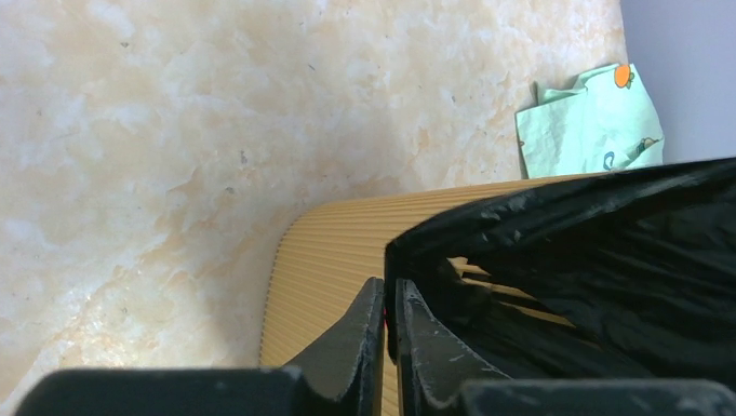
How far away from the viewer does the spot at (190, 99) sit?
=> Measured from the camera, the spot at (190, 99) is 0.319 metres away.
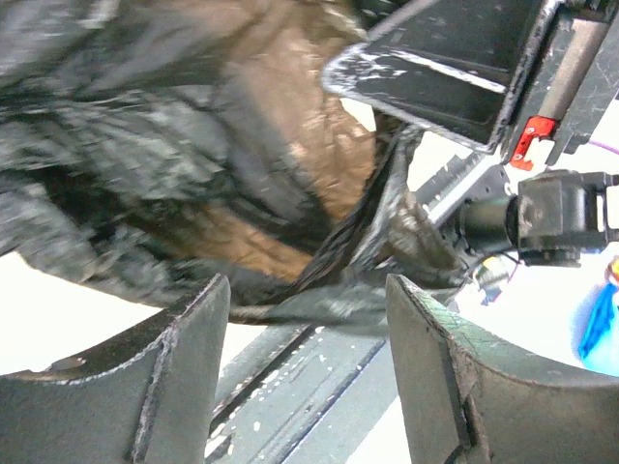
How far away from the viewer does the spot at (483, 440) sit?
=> Measured from the camera, the spot at (483, 440) is 0.066 metres away.
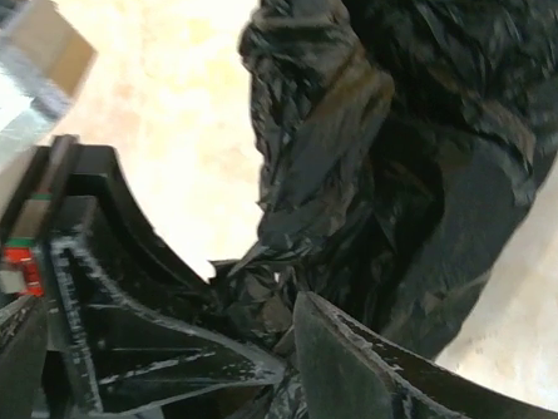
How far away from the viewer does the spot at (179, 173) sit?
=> Measured from the camera, the spot at (179, 173) is 0.479 metres away.
